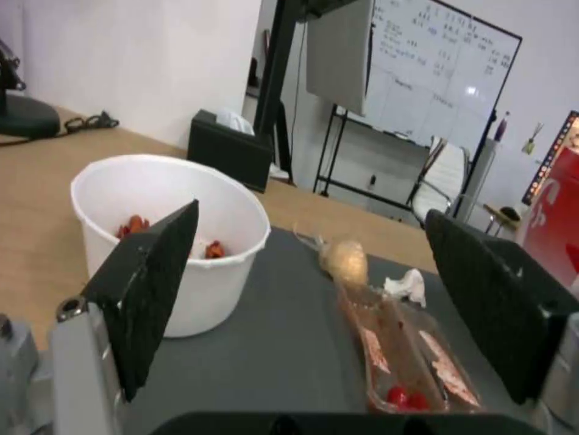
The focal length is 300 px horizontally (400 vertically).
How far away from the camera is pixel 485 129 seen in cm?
310.2

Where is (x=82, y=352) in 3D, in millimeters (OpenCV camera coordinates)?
(-46, 22, 64)

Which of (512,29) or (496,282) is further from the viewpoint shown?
(512,29)

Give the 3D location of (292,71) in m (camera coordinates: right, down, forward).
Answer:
(0.028, -1.055, 2.842)

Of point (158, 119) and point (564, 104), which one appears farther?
point (564, 104)

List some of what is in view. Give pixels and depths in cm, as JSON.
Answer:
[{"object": "bowl", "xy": [206, 294], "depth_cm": 31.8}]

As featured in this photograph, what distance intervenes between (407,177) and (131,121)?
122.19 inches

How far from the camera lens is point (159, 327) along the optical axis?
0.096 m

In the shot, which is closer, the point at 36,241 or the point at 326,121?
the point at 36,241

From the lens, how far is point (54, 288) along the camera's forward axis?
33.6 cm

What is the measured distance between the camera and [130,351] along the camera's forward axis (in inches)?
3.16

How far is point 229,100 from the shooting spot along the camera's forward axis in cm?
80.2

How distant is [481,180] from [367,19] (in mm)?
2381

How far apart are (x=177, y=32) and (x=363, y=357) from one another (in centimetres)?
71.1

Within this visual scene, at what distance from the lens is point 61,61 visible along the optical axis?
0.734 meters

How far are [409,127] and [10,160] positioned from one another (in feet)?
10.084

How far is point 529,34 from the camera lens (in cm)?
286.7

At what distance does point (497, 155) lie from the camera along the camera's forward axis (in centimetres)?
311.5
